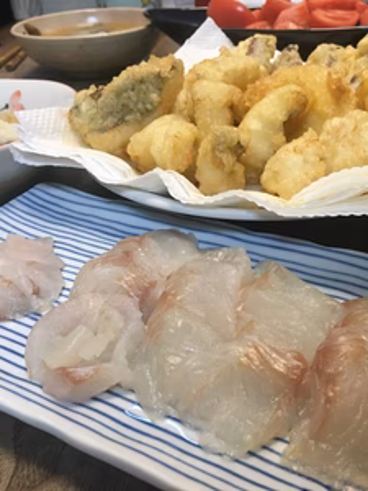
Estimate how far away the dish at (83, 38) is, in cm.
53.3
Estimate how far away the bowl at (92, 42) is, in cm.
53.3
